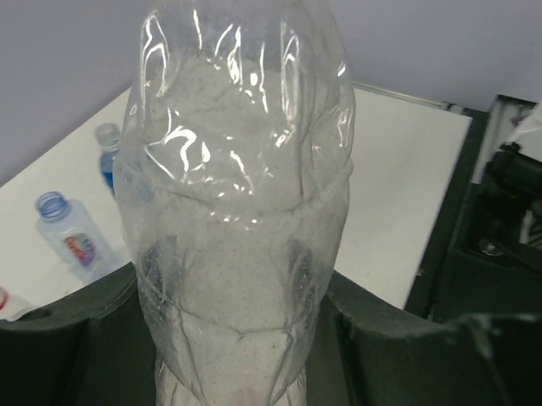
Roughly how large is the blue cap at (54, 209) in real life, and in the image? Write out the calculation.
Real span ~ 3.5 cm
Opposite edges: (46, 193), (59, 220)
Span in the image = sqrt((59 - 46)**2 + (220 - 193)**2) = 30 px
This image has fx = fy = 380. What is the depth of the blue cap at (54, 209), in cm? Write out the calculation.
Depth = focal length * real span / span in the image = 380 * 3.5 / 30 = 44.3 cm
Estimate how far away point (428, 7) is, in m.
0.690
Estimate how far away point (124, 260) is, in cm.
56.6
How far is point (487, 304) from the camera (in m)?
0.475
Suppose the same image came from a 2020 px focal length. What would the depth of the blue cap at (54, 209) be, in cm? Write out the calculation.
Depth = focal length * real span / span in the image = 2020 * 3.5 / 30 = 235.7 cm
